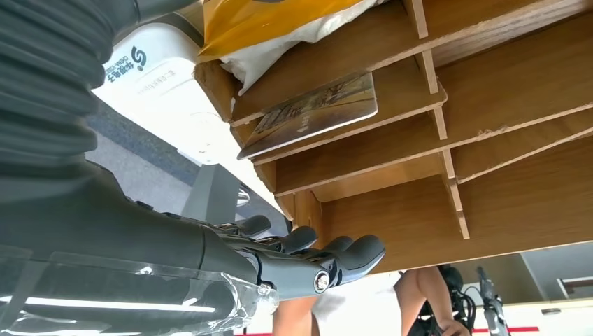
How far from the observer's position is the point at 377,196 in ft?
0.81

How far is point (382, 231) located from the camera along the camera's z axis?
9.12 inches

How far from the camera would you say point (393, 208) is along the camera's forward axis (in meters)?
0.24

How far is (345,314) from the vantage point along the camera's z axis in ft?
2.77

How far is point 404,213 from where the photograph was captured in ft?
0.76
